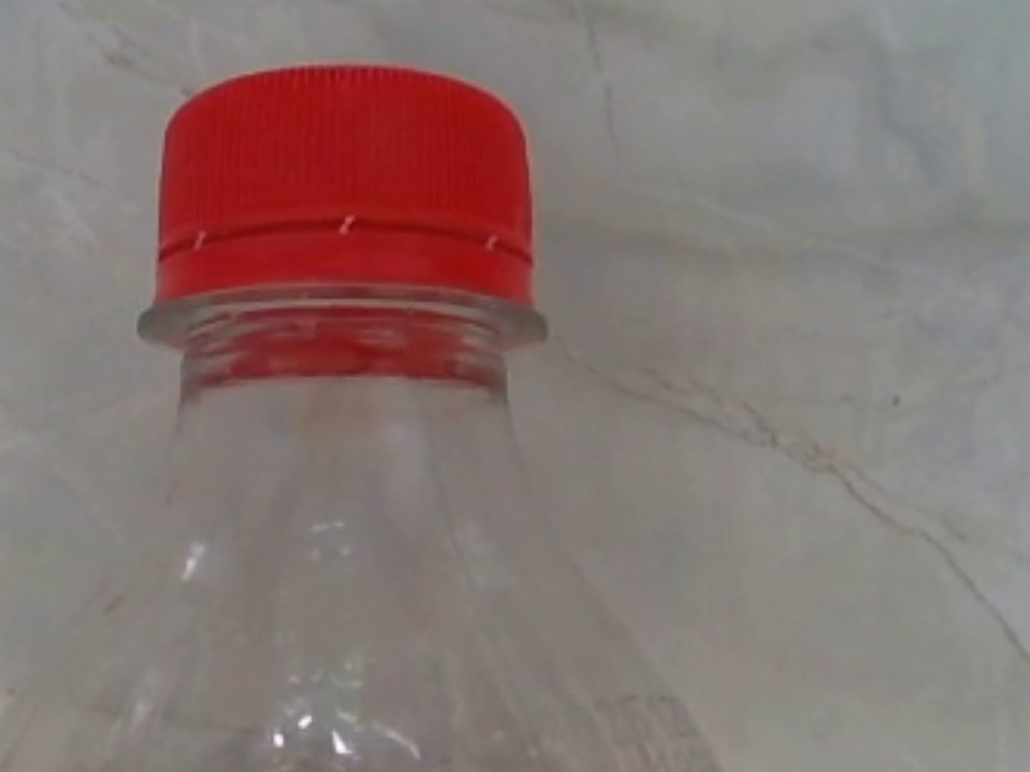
1. Would the centre of the photo get closer to the red cap seen at (346, 175) if the red cap seen at (346, 175) were nudged slightly leftward?
[A] no [B] yes
[A] no
2. Turning the image 90 degrees clockwise, in which half would the red cap seen at (346, 175) land, top or bottom?
[A] bottom [B] top
[B] top
